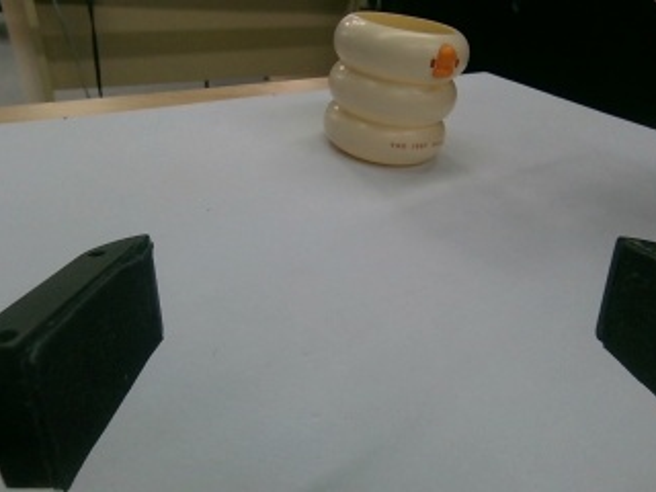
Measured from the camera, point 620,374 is two hundred three millimetres away.
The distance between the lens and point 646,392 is one hundred ninety-six millimetres.
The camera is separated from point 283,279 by two hundred twenty-nine millimetres.
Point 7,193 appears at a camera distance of two hundred sixty millimetres.
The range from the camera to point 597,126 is five hundred eighteen millimetres.
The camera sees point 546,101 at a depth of five hundred eighty-two millimetres.
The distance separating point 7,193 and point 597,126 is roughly five hundred seventy-nine millimetres.
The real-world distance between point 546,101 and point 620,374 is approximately four hundred eighty millimetres.
